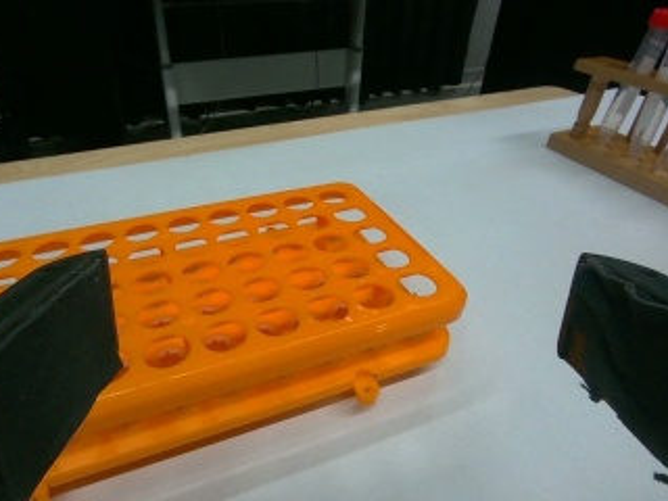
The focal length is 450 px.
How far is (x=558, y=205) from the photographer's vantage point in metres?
0.38

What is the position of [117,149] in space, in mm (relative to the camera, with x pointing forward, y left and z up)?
(474, 235, 110)

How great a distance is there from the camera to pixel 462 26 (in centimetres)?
250.3

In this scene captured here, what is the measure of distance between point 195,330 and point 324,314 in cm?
5.5

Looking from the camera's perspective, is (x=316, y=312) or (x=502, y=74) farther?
(x=502, y=74)

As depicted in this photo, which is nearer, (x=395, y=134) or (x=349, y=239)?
(x=349, y=239)

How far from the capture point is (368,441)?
19.8 centimetres

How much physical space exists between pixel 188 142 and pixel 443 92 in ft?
7.84

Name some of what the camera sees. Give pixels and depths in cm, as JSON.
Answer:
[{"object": "orange tube tray", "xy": [270, 282], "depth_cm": 21.0}]

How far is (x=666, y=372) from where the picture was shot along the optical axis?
2.73 inches

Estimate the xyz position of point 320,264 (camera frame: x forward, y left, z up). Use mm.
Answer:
(223, 7, -7)

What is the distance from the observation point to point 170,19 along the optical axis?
170.4 cm

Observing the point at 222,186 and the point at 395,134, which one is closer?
the point at 222,186

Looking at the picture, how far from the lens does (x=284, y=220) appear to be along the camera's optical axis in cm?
25.3

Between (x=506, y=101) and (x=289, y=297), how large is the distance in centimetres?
58.7

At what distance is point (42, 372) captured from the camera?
6.2 cm

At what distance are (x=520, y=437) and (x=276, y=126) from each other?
44.3 cm

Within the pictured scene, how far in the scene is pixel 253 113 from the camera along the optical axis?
219.9 centimetres
